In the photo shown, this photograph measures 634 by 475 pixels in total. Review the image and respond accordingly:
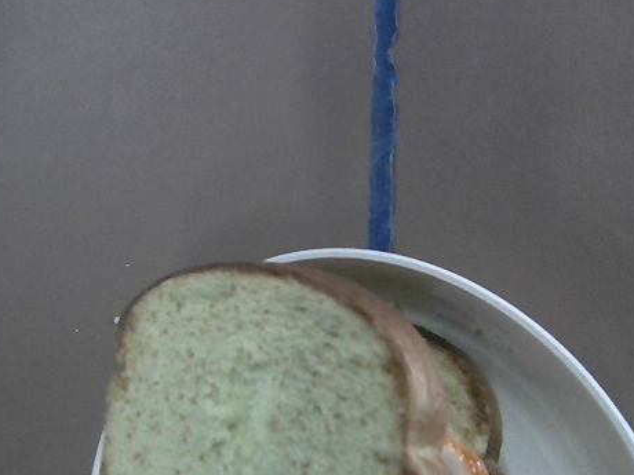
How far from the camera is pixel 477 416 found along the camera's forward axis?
18.3 centimetres

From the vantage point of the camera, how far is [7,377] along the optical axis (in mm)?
318

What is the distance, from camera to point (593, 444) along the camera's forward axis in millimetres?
167

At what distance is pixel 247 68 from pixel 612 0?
140 millimetres

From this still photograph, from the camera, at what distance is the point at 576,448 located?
0.172m

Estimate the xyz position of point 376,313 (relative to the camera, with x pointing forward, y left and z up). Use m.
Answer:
(0.155, -0.015, -0.019)

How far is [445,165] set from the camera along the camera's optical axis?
22.3 centimetres

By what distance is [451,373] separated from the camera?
0.615 ft

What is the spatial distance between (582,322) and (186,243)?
0.528 ft

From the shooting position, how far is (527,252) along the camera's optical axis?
0.206 m

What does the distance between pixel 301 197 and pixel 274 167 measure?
18 millimetres

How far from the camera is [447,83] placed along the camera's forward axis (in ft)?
0.744

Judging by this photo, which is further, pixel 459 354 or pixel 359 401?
pixel 459 354

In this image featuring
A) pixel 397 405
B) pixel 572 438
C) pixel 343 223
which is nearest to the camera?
pixel 397 405

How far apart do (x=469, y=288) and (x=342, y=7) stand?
128 mm

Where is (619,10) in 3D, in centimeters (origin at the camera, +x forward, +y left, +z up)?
(20.2, -9.6, 7.2)

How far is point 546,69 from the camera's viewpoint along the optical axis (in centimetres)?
21.1

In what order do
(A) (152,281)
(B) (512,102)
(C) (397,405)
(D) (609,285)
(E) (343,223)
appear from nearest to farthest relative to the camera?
(C) (397,405) < (D) (609,285) < (B) (512,102) < (E) (343,223) < (A) (152,281)

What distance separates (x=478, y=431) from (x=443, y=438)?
21 mm

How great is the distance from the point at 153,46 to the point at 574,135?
0.626ft

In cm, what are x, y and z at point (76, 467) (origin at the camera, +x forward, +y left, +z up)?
(28.9, 10.9, -10.5)

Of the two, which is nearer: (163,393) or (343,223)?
(163,393)

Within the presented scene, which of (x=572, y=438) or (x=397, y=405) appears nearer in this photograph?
(x=397, y=405)
